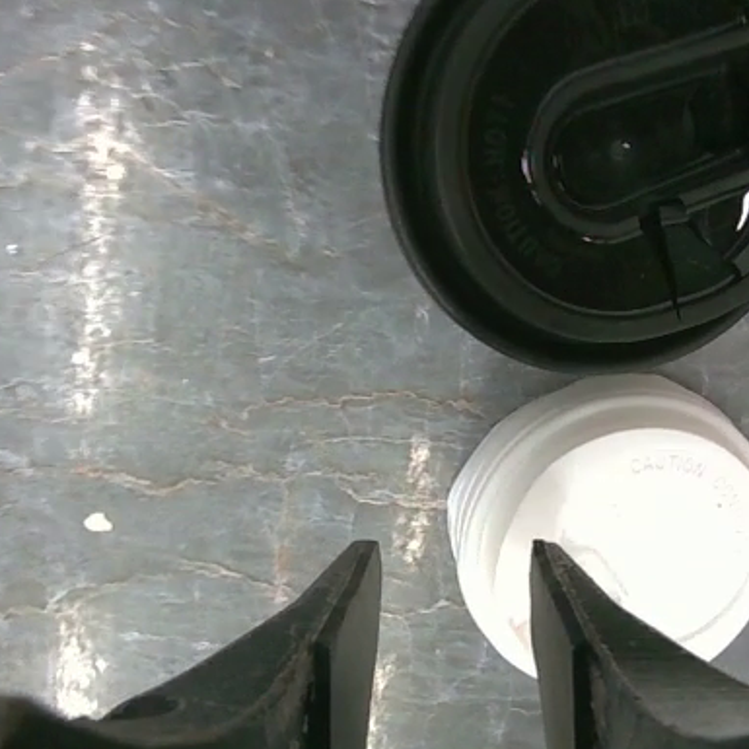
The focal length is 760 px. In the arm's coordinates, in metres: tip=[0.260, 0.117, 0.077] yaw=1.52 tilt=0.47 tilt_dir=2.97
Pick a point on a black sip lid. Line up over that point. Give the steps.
Black sip lid: pixel (606, 146)
Spot straight below the gripper: (441, 424)
Gap right in the image ~ 0.029 m
Gap up in the image ~ 0.074 m
Image right, in the arm's axes = (cos(yaw), sin(yaw)) = (cos(1.52), sin(1.52)) = (0.051, 0.999)
Image up, in the arm's axes = (-sin(yaw), cos(yaw)) = (-0.999, 0.051)
Move = gap right * image right + gap up * image up = 0.029 * (0.051, 0.999) + 0.074 * (-0.999, 0.051) = (-0.072, 0.033) m
Target = tip + move = (0.260, 0.117) + (-0.072, 0.033) = (0.188, 0.150) m
Length of the move = sqrt((-0.072)**2 + 0.033**2) = 0.079 m
Lined up to begin with (within 0.02 m)? 0.079 >= 0.02, so no
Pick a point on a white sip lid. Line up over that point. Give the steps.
White sip lid: pixel (621, 467)
Spot straight below the gripper: (441, 424)
Gap right in the image ~ 0.044 m
Gap up in the image ~ -0.003 m
Image right, in the arm's axes = (cos(yaw), sin(yaw)) = (cos(1.52), sin(1.52)) = (0.051, 0.999)
Image up, in the arm's axes = (-sin(yaw), cos(yaw)) = (-0.999, 0.051)
Move = gap right * image right + gap up * image up = 0.044 * (0.051, 0.999) + (-0.003) * (-0.999, 0.051) = (0.005, 0.044) m
Target = tip + move = (0.260, 0.117) + (0.005, 0.044) = (0.265, 0.161) m
Length of the move = sqrt(0.005**2 + 0.044**2) = 0.044 m
Lined up to begin with (within 0.02 m)? 0.044 >= 0.02, so no
